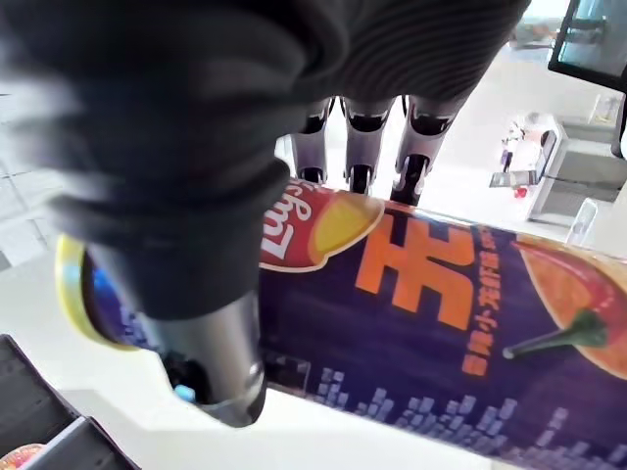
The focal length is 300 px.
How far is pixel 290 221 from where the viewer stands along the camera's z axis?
10.0 centimetres

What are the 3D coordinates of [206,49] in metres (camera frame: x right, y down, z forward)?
(-0.014, -0.027, 0.041)

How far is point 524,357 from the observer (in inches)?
3.36

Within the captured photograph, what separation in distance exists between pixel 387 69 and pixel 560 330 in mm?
88

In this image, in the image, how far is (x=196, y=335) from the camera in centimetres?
6.7

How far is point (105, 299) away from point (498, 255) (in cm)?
12.9

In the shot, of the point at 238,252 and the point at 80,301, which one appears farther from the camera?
the point at 80,301

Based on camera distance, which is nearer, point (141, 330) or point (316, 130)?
point (141, 330)

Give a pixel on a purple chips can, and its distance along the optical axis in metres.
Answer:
(420, 352), 0.087 metres

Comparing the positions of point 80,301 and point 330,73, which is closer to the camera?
point 330,73

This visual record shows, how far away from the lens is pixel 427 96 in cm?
8.2

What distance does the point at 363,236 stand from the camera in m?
0.099

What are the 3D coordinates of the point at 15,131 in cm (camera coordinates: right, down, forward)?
(-4.6, -1.8, 4.6)

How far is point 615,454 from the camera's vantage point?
83mm

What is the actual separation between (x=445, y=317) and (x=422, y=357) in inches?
0.54

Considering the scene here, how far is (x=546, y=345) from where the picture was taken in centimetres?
8.5

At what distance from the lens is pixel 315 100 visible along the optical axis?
0.229 ft
